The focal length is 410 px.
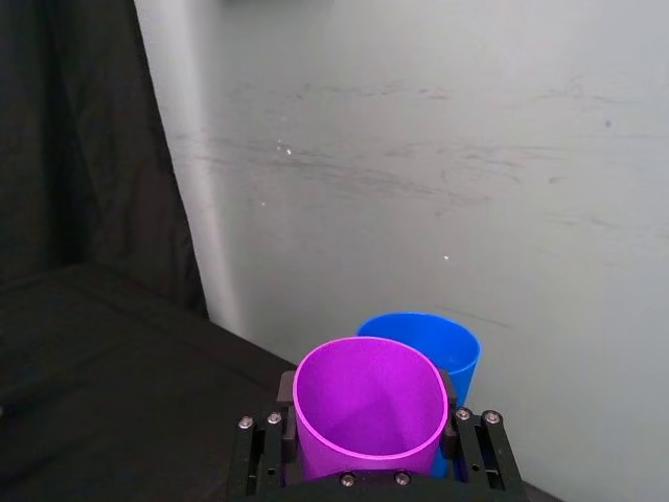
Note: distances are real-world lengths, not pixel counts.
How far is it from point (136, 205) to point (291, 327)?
16.84 inches

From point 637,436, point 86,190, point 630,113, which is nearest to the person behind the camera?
point 630,113

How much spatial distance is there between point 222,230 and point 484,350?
25.27 inches

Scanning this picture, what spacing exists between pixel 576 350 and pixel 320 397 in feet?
1.771

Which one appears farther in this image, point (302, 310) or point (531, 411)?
point (302, 310)

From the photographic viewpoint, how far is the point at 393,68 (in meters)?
0.594

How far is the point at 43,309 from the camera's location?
0.620 m

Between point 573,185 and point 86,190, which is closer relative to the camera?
point 573,185

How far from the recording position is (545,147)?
0.509m

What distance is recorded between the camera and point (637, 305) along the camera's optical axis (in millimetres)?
505

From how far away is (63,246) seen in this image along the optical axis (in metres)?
0.768

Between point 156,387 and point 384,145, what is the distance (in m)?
0.461

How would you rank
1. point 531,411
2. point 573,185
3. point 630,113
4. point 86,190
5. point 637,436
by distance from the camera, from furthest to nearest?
point 86,190, point 531,411, point 637,436, point 573,185, point 630,113

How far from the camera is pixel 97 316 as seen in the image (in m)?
0.595

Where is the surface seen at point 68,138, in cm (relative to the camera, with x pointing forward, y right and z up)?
(73.9, -48.1, 20.5)

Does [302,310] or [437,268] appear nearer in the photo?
[437,268]

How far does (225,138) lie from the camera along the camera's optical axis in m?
0.867

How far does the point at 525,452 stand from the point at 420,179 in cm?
48.4

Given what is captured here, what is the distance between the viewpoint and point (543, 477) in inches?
26.53

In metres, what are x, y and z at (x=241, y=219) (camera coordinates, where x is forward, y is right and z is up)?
(0.925, -0.206, 0.073)

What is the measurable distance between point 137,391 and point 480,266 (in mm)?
482

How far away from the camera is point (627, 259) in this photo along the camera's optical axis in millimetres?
495

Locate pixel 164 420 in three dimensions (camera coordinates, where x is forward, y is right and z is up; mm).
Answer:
(403, -167, -167)
